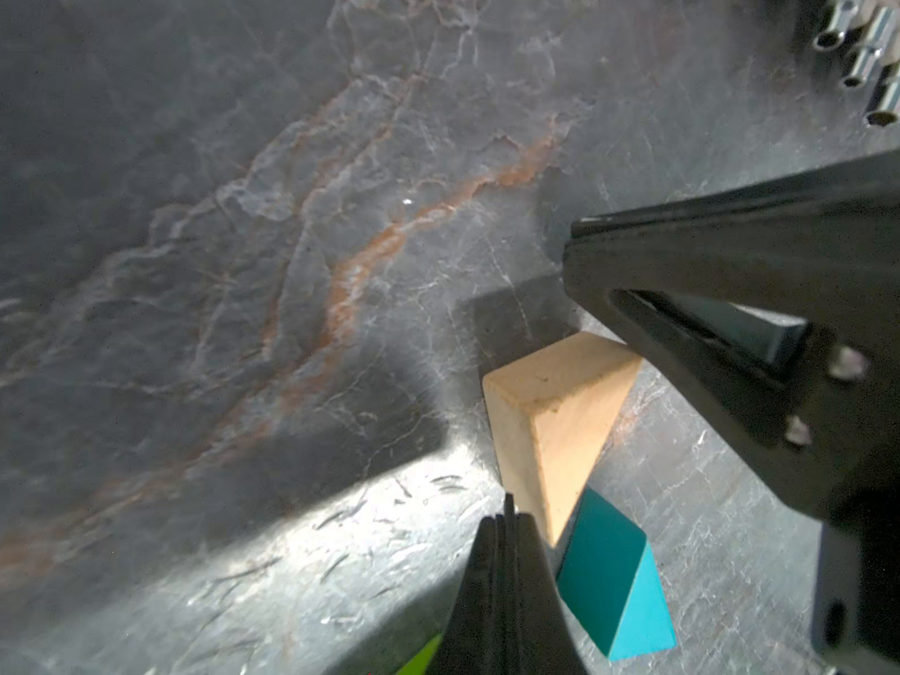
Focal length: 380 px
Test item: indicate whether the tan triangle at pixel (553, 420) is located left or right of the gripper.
right
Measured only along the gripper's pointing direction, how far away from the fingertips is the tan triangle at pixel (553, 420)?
around 16 millimeters
